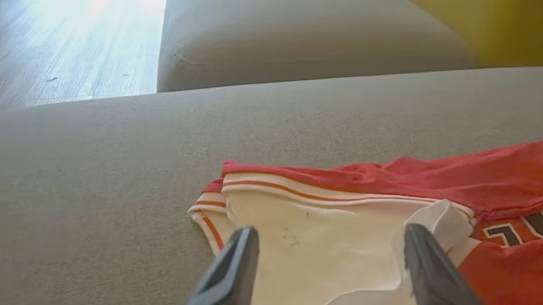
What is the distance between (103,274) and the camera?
0.23 meters

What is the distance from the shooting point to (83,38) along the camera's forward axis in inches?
67.75

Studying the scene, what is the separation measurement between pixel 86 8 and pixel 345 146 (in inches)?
82.27

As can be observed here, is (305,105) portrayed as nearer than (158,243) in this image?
No

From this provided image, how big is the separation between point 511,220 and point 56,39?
187.3 cm

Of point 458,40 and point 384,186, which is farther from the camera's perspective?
point 458,40

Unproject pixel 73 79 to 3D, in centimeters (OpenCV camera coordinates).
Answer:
(-65.3, -23.7, 139.9)

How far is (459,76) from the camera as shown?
0.44 meters

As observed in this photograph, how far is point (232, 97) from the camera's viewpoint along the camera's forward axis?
16.23 inches

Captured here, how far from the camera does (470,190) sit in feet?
0.77

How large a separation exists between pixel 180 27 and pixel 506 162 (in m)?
0.61

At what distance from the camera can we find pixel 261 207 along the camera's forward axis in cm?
23.2

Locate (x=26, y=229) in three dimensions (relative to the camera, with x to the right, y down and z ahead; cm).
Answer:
(-15.8, 5.1, 26.2)

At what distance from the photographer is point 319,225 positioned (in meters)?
0.22

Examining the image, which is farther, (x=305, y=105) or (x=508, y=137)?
(x=305, y=105)

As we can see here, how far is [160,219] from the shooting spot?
0.26m

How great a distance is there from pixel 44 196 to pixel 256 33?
1.457ft

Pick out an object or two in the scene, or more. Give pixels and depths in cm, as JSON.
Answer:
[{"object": "garment", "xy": [530, 249], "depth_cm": 19.5}]
